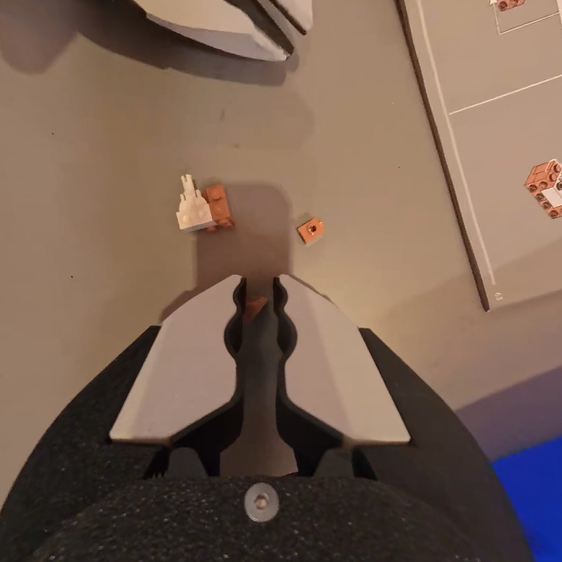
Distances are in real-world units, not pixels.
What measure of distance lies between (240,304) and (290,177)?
7.1 cm

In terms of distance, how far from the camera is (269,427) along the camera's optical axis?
0.495ft

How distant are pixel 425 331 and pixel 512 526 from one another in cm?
10.6

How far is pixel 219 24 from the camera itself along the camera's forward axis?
0.115 metres

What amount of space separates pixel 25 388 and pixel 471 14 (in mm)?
291

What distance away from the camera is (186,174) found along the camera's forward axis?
0.137 m

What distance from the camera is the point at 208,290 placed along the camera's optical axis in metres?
0.111

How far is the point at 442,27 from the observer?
148mm

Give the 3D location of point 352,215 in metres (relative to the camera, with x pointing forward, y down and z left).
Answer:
(0.152, -0.031, -0.034)

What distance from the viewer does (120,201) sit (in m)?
0.151

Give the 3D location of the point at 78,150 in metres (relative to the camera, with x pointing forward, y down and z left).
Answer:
(0.151, -0.067, 0.108)

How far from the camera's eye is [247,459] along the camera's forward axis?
0.151 metres

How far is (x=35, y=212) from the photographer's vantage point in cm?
15.1

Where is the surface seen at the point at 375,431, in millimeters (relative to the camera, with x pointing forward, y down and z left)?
(65, 34, -21)

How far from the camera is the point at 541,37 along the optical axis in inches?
5.84

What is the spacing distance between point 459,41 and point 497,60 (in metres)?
0.019

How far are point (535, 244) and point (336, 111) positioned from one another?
11.3 centimetres

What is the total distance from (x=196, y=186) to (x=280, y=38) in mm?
70
